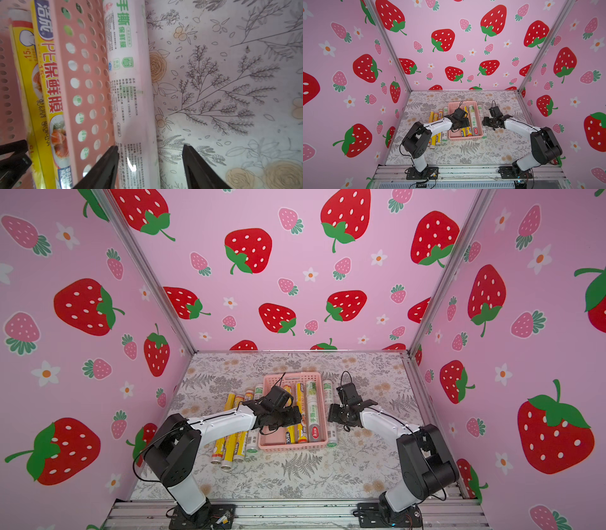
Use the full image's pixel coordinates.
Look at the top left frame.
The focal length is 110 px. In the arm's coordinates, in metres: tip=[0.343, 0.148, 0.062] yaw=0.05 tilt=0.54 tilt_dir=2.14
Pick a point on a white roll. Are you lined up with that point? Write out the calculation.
White roll: pixel (131, 90)
Going straight down, the gripper lands at: (154, 144)
Error right in the image ≈ -0.022 m
Error up in the image ≈ 0.053 m
Image right, in the arm's axes = (cos(yaw), sin(yaw)) = (cos(0.05), sin(0.05)) = (0.999, 0.050)
Image up, in the arm's axes = (-sin(yaw), cos(yaw)) = (-0.050, 0.999)
Move = error right * image right + error up * image up = -0.022 * (0.999, 0.050) + 0.053 * (-0.050, 0.999) = (-0.025, 0.052) m
Goal = tip + move = (0.343, 0.148) + (-0.025, 0.052) = (0.318, 0.200) m
Length of the move = sqrt((-0.025)^2 + 0.052^2) = 0.058 m
Lined up (within 0.02 m)? 0.058 >= 0.02, so no
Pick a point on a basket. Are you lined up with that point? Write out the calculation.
Basket: pixel (85, 73)
Going straight down, the gripper lands at: (154, 144)
Error right in the image ≈ -0.063 m
Error up in the image ≈ 0.067 m
Image right, in the arm's axes = (cos(yaw), sin(yaw)) = (cos(0.05), sin(0.05)) = (0.999, 0.050)
Image up, in the arm's axes = (-sin(yaw), cos(yaw)) = (-0.050, 0.999)
Move = error right * image right + error up * image up = -0.063 * (0.999, 0.050) + 0.067 * (-0.050, 0.999) = (-0.066, 0.064) m
Goal = tip + move = (0.343, 0.148) + (-0.066, 0.064) = (0.277, 0.212) m
Length of the move = sqrt((-0.066)^2 + 0.064^2) = 0.092 m
Lined up (within 0.02 m)? 0.092 >= 0.02, so no
